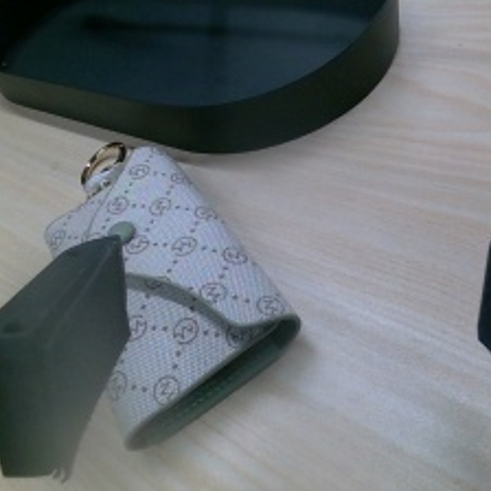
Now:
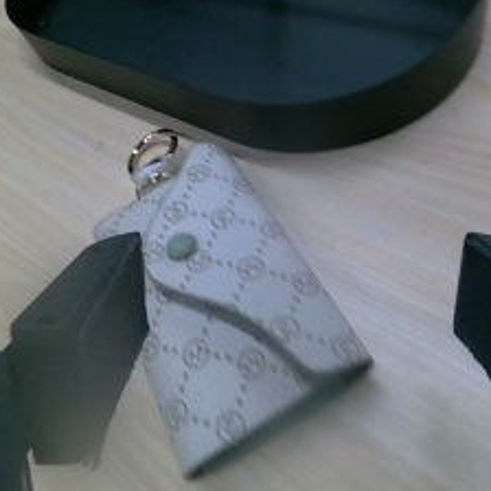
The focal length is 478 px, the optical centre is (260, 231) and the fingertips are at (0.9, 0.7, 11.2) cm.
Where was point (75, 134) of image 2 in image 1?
[33, 157]
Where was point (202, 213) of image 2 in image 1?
[142, 205]
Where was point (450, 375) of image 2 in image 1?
[378, 332]
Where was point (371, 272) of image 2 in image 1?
[303, 248]
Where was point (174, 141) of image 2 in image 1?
[122, 152]
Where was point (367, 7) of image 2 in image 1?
[296, 23]
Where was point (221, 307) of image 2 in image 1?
[156, 282]
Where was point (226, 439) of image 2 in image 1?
[163, 402]
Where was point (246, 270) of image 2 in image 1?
[180, 248]
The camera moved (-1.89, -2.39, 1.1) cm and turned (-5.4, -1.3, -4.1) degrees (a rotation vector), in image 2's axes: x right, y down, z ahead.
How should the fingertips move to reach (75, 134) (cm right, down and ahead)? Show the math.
In image 1: (33, 157)
Lens distortion: small
Without the rotation = (33, 157) rotated by (5.4, 1.3, 4.1) degrees = (49, 95)
Parallax in y = 95 - 134 = -39 px
Pixels from centre = 95 - 231 = -136 px
Depth = (focal length * move down - pixels from centre * move ahead) / parallax = (478 * (-2.39) - (-136) * 1.1) / (-39) = (-1142.42 - (-149.6)) / (-39) = -992.82 / (-39) = 25.5 cm
Right of the camera = (x - centre x) * depth / focal length = (75 - 260) * 25.5 / 478 = -9.9 cm
Down from the camera = (y - centre y) * depth / focal length = (134 - 231) * 25.5 / 478 = -5.2 cm
From the fingertips = (right, down, depth) - fingertips = (-9.9, -5.2, 25.5) - (0.9, 0.7, 11.2) = (-10.8, -5.9, 14.3) cm
Between the fingers? no
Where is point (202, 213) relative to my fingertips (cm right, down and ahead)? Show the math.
In image 1: (142, 205)
Lens distortion: small
Without the rotation = (142, 205) rotated by (5.4, 1.3, 4.1) degrees = (156, 152)
Parallax in y = 152 - 213 = -61 px
Pixels from centre = 152 - 231 = -79 px
Depth = (focal length * move down - pixels from centre * move ahead) / parallax = (478 * (-2.39) - (-79) * 1.1) / (-61) = (-1142.42 - (-86.9)) / (-61) = -1055.52 / (-61) = 17.3 cm
Right of the camera = (x - centre x) * depth / focal length = (202 - 260) * 17.3 / 478 = -2.1 cm
Down from the camera = (y - centre y) * depth / focal length = (213 - 231) * 17.3 / 478 = -0.7 cm
From the fingertips = (right, down, depth) - fingertips = (-2.1, -0.7, 17.3) - (0.9, 0.7, 11.2) = (-3.0, -1.4, 6.1) cm
Between the fingers? no
